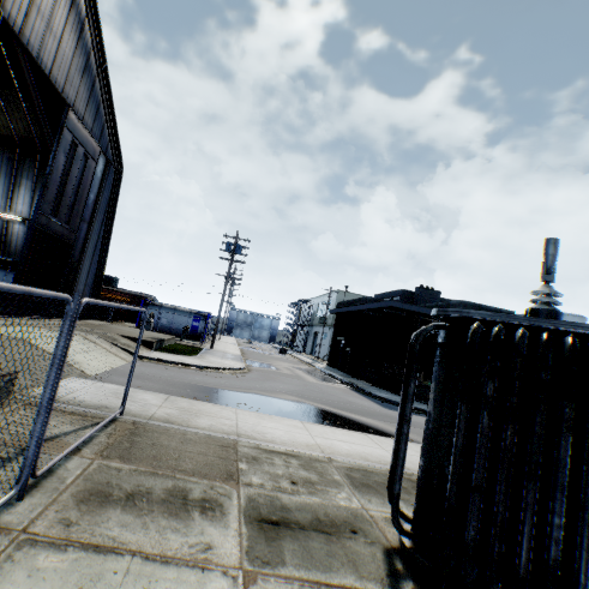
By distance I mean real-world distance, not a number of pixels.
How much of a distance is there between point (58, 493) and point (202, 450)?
2.75 meters

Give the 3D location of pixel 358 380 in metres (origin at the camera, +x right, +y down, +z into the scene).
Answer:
(4.77, 6.67, 30.70)

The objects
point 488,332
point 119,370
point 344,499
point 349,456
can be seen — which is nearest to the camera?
point 488,332

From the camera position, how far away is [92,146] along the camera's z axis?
68.8ft

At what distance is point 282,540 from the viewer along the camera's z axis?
4434 millimetres

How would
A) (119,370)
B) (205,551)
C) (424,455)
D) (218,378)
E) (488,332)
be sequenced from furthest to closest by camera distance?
(218,378), (119,370), (424,455), (488,332), (205,551)

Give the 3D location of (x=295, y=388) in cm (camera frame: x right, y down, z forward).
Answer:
(-5, 467, 1959)

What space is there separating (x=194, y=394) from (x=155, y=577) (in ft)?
30.8

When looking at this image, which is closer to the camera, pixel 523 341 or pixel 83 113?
pixel 523 341

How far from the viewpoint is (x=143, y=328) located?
7663 millimetres

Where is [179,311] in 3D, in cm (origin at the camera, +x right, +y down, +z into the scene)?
(-1180, 166, 3806)

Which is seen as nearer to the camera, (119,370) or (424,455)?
(424,455)

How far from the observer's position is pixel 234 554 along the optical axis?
3.93 meters

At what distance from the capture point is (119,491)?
460cm

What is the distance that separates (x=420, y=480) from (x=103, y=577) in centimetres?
358

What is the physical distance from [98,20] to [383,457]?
908 inches

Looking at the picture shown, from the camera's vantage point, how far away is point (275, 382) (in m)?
20.2

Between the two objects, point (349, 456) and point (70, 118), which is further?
point (70, 118)

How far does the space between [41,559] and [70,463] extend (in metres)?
2.04

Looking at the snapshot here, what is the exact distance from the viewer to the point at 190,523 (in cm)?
429

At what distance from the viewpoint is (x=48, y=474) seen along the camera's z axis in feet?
15.0

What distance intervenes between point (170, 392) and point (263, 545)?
328 inches

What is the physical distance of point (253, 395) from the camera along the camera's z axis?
14.7 metres
